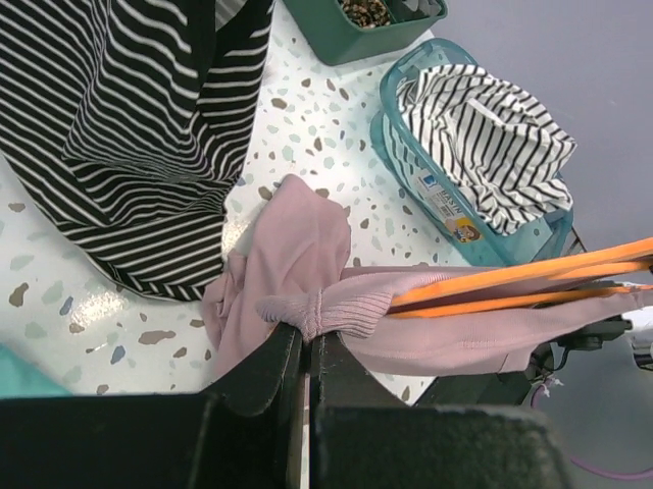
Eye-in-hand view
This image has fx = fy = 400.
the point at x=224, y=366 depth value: 0.354 metres
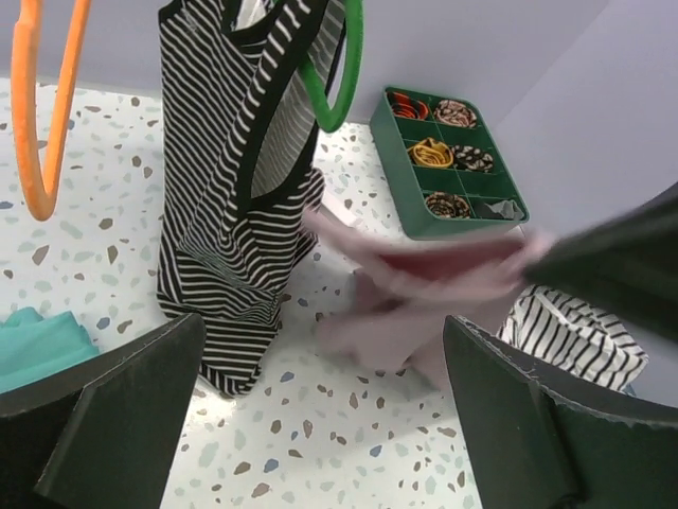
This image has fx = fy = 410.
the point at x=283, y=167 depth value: 0.316 metres
